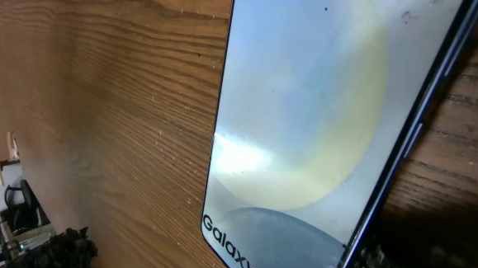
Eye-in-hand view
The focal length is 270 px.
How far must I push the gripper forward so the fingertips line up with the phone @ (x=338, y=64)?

0.5 inches

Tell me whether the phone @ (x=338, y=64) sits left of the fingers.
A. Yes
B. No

B

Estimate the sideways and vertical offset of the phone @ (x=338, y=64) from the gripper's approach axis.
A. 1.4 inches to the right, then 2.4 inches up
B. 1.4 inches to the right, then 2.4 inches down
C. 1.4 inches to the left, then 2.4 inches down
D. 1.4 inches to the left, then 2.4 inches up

A

